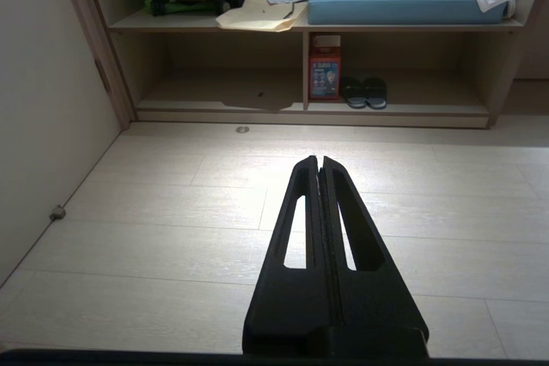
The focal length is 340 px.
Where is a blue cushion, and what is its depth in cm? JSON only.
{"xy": [337, 8], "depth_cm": 123.9}
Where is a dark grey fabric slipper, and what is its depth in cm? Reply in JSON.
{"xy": [374, 84], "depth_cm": 159.3}
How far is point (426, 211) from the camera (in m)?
1.091
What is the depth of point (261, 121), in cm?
153.2
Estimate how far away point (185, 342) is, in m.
0.798
